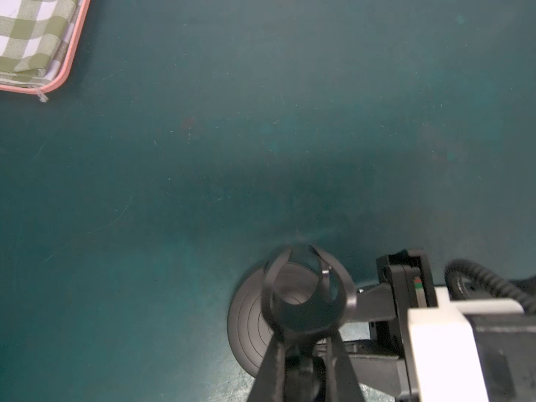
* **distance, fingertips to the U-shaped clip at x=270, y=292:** 2.5 centimetres
